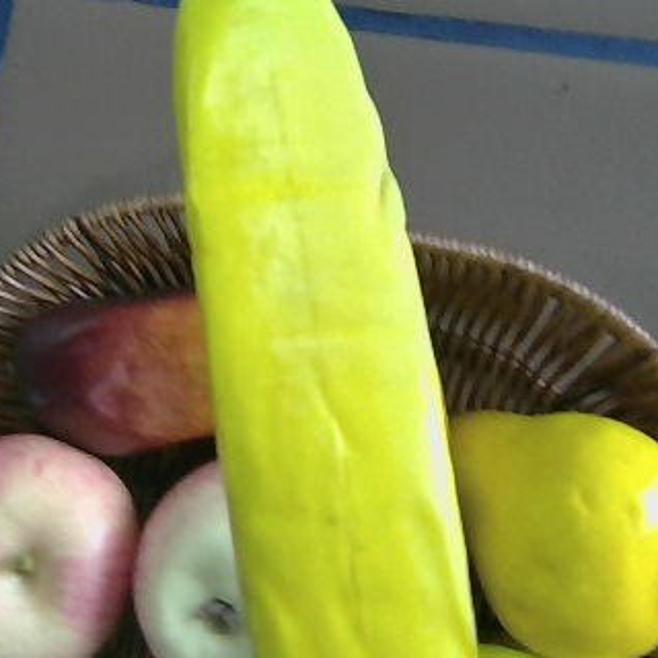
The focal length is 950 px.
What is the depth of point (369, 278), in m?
0.126
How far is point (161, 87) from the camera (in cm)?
40.7
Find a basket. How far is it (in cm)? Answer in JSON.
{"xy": [525, 342], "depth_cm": 35.2}
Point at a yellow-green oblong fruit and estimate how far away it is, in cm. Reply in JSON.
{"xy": [348, 537], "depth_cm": 11.8}
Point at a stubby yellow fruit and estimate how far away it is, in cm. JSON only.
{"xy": [576, 506], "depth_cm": 29.0}
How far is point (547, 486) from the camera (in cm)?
29.6
